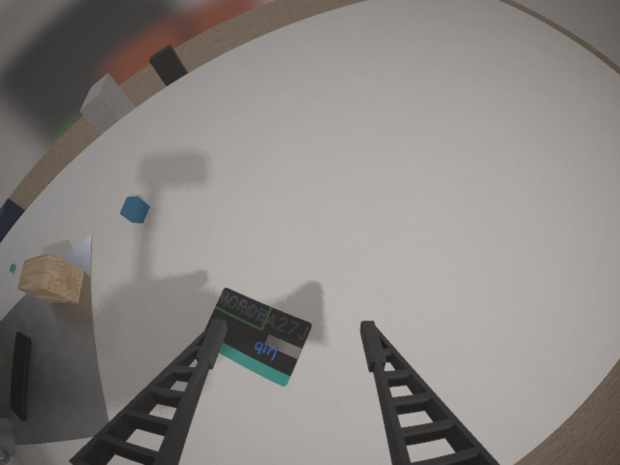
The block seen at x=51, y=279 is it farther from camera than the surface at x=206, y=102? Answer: no
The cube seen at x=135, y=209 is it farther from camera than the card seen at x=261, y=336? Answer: yes
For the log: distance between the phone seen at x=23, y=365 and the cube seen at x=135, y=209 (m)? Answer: 0.348 metres
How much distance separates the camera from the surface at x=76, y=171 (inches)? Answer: 17.2 inches
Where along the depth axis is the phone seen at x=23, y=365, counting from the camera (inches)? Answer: 9.6 inches
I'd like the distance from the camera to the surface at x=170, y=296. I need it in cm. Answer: 24.6 centimetres
